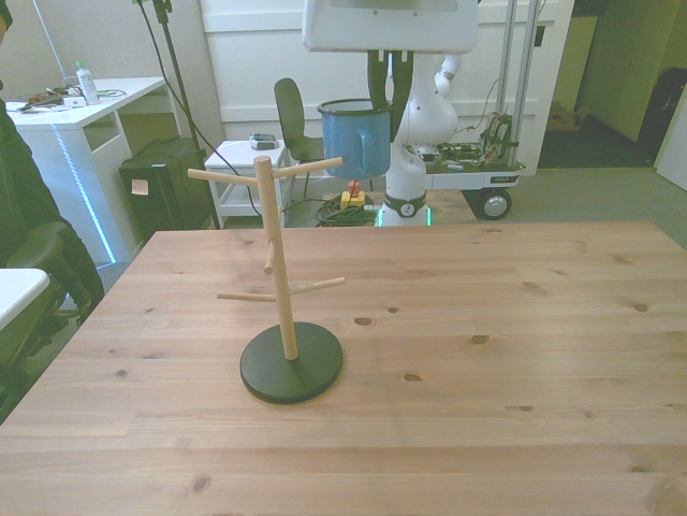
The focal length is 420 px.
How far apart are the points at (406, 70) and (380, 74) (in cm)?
3.1
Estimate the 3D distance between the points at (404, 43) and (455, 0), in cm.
7.3
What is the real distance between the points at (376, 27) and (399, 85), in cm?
6.6
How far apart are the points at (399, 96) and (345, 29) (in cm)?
9.4
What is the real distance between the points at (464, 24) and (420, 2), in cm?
5.5
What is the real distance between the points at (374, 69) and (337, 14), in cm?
6.8
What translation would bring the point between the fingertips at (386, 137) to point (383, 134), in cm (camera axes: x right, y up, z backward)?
-0.5, -0.1, 1.2
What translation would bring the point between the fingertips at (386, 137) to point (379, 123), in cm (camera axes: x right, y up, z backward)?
-1.0, 1.4, 0.9
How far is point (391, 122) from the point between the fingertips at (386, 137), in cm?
2.1
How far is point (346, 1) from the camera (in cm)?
44.9
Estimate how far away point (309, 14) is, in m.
0.442
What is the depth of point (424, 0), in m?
0.461
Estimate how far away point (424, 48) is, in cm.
47.5
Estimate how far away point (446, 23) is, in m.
0.469
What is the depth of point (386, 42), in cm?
46.5
